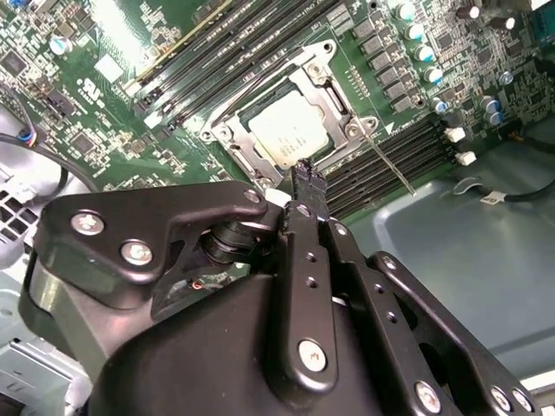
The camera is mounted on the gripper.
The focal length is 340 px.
which one is more distant the surface at x=226, y=35 or the surface at x=534, y=386
=> surface at x=226, y=35
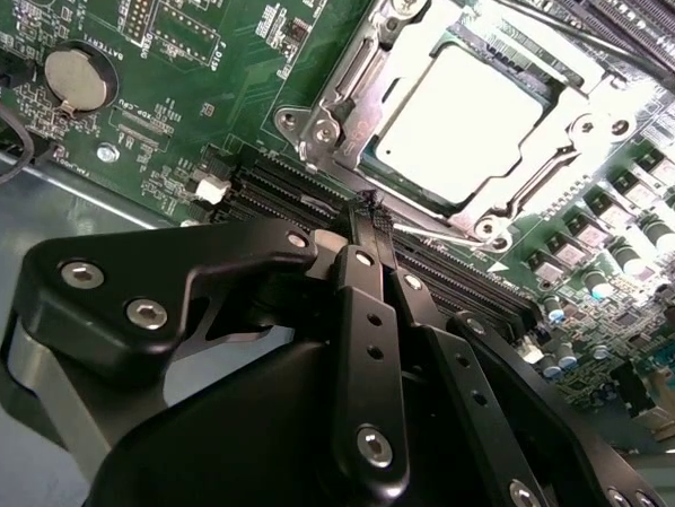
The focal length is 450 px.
which one is more distant the thin silver locking lever @ x=437, y=232 or the coin battery @ x=79, y=77
=> thin silver locking lever
